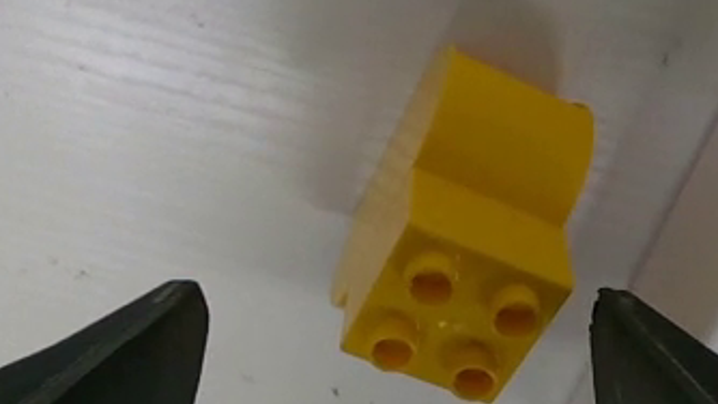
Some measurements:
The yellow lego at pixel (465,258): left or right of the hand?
right

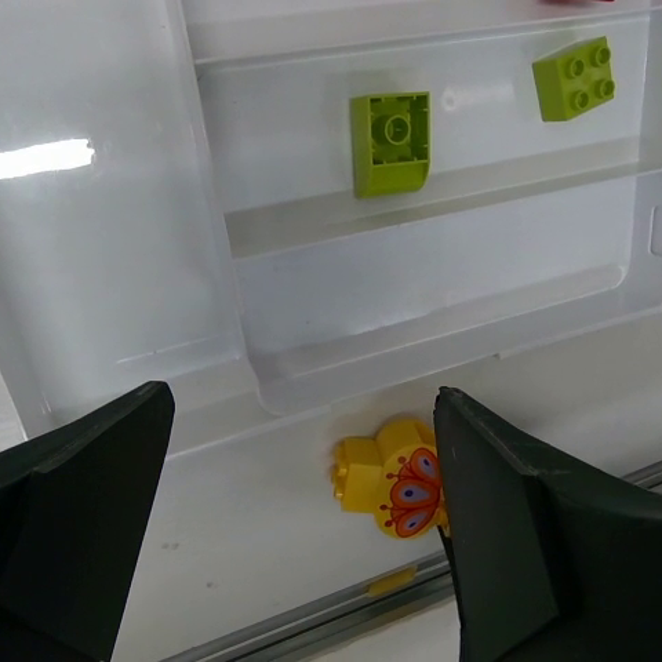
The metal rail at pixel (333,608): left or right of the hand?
right

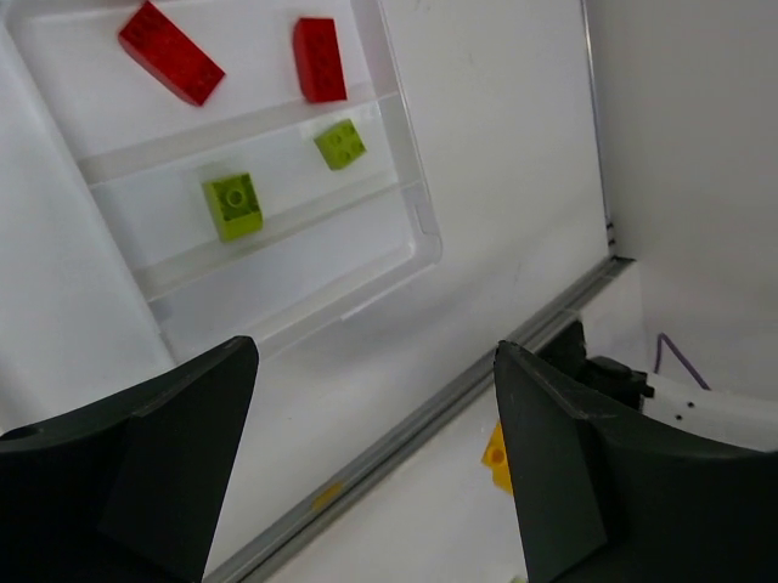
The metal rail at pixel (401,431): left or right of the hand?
right

